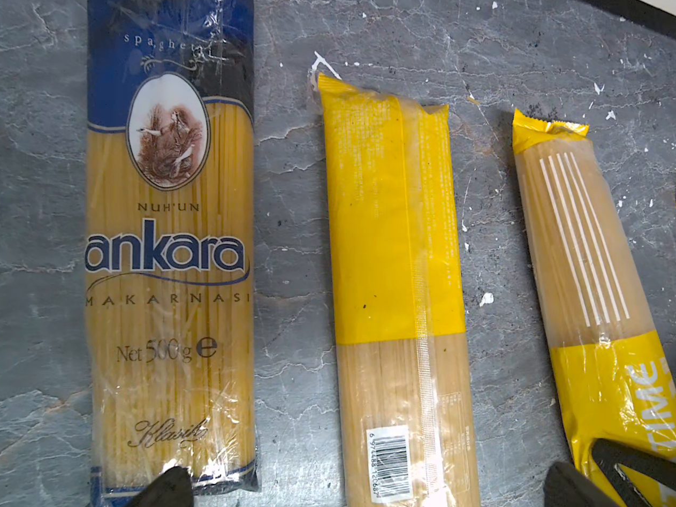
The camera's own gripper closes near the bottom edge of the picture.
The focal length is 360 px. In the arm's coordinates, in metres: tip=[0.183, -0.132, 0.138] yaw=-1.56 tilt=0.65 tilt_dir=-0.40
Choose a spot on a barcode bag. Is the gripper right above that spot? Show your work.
Barcode bag: at (404, 371)
Going straight down, the gripper lands at: (304, 403)
Gap right in the picture: about 0.055 m
Gap up in the picture: about 0.018 m
Picture right, in the arm's axes = (cos(yaw), sin(yaw)) = (cos(-1.56), sin(-1.56)) = (0.011, -1.000)
Picture up, in the arm's axes = (-sin(yaw), cos(yaw)) = (1.000, 0.011)
Move = gap right * picture right + gap up * picture up = 0.055 * (0.011, -1.000) + 0.018 * (1.000, 0.011) = (0.019, -0.055) m
New position = tip + move = (0.183, -0.132) + (0.019, -0.055) = (0.202, -0.187) m
Distance to move = sqrt(0.019^2 + (-0.055)^2) = 0.058 m
Lined up (within 0.02 m)? 0.058 >= 0.02, so no
